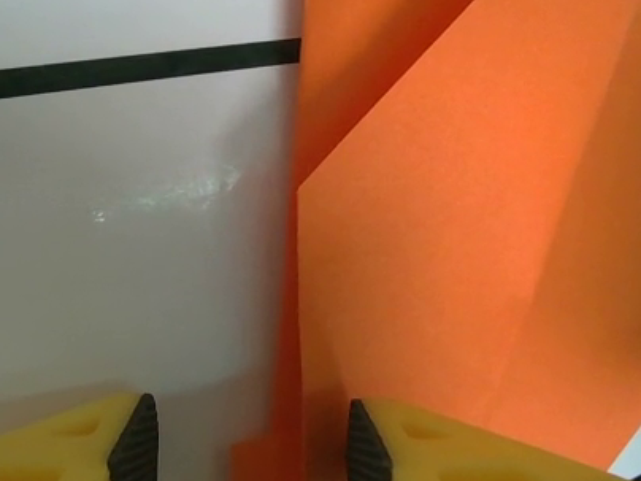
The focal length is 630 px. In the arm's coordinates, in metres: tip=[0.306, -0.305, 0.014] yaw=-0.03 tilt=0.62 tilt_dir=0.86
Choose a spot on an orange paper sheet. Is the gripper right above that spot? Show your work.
Orange paper sheet: at (478, 253)
Where the gripper would land: (236, 412)
Gap right in the picture ≈ 0.046 m
Gap up in the picture ≈ 0.023 m
Picture right, in the arm's axes = (cos(yaw), sin(yaw)) = (cos(-0.03), sin(-0.03)) = (1.000, -0.030)
Picture up, in the arm's axes = (-sin(yaw), cos(yaw)) = (0.030, 1.000)
Move = gap right × picture right + gap up × picture up = 0.046 × (1.000, -0.030) + 0.023 × (0.030, 1.000) = (0.047, 0.022) m
New position = tip + move = (0.306, -0.305) + (0.047, 0.022) = (0.353, -0.283) m
Distance to move = √(0.047² + 0.022²) = 0.052 m
Lined up (within 0.02 m)? 0.052 ≥ 0.02, so no
